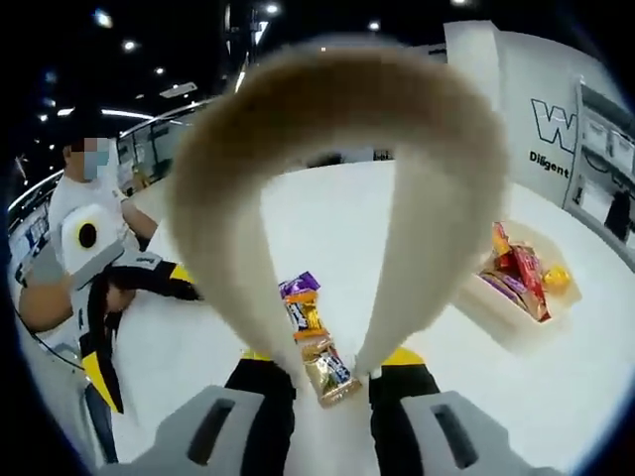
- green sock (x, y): Can't see any green sock.
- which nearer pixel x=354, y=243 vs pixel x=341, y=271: Pixel x=341, y=271.
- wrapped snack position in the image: x=331, y=373
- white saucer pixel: No white saucer in view.
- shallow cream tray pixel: x=496, y=322
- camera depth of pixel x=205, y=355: 12.8 cm.
